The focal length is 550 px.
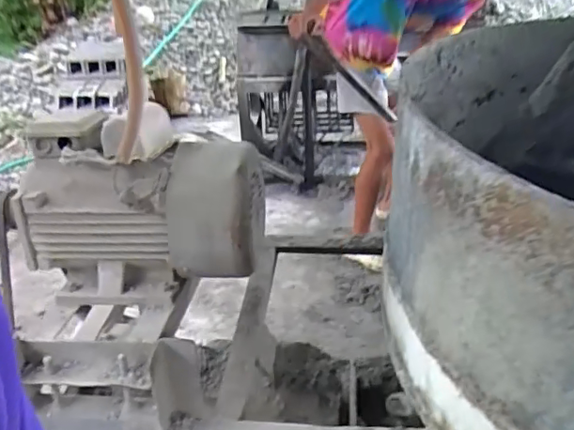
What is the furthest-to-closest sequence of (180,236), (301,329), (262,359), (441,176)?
(301,329), (262,359), (180,236), (441,176)

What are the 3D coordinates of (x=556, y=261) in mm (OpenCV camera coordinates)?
(294, 51, 594)

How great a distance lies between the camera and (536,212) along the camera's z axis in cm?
60.3

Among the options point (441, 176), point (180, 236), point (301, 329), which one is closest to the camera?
point (441, 176)

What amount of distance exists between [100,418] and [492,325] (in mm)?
641

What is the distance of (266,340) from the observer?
3.972 ft

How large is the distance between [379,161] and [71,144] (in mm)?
1543

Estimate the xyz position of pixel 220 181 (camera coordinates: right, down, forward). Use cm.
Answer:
(-11.5, -5.7, 94.5)

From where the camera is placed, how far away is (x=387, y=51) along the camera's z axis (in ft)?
7.320

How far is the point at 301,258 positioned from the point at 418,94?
4.352ft

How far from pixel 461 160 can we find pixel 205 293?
1754 millimetres

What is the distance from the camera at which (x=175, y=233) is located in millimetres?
959

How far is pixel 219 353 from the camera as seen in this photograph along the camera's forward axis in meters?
1.320

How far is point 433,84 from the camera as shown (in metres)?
1.302

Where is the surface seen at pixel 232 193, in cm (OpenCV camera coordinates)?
(-9.3, -3.6, 94.1)

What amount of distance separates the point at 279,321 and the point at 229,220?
1.234 metres

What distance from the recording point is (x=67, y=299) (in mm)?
1021

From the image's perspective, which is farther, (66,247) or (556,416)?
(66,247)

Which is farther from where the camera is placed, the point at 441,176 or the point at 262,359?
the point at 262,359

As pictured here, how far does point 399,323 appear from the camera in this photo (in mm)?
993

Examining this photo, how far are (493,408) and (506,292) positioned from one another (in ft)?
0.640

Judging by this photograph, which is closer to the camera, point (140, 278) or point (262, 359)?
point (140, 278)

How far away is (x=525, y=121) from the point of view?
1.259 meters
